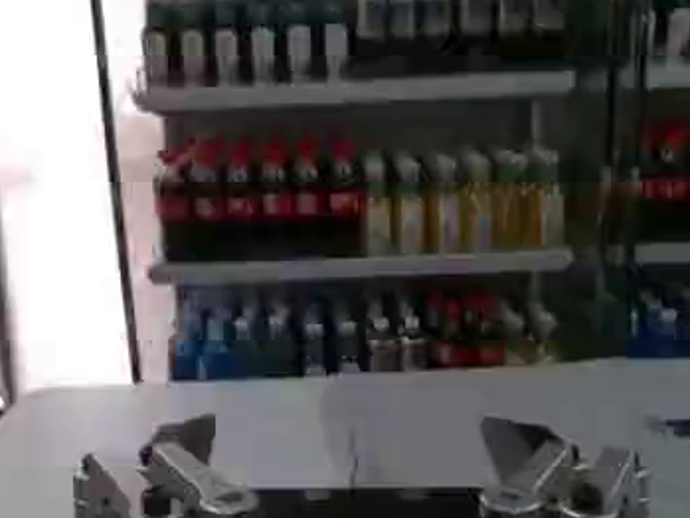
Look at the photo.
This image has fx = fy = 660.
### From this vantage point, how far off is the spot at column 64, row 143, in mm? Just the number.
1958

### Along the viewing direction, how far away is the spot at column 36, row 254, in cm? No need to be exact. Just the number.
202

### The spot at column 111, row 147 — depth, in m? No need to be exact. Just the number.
1.22

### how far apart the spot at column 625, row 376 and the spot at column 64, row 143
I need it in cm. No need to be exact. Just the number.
181

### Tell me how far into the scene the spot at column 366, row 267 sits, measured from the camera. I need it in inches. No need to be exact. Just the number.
54

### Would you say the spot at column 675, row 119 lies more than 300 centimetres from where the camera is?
no

